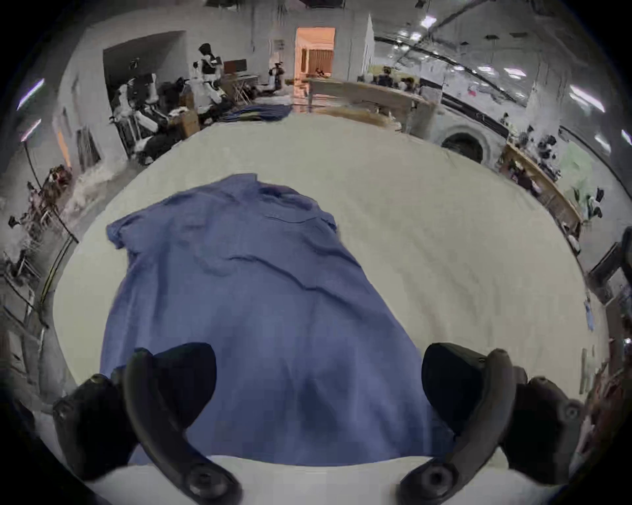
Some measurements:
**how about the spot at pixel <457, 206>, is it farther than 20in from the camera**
No

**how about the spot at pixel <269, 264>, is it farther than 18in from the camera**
No

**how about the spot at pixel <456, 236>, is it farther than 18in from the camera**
No

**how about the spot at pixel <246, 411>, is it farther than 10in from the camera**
No

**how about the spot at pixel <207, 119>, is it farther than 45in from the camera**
Yes

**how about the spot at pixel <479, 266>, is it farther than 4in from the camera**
Yes

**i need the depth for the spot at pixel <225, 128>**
~20.7in

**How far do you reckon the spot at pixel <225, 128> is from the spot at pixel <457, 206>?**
~29.6in

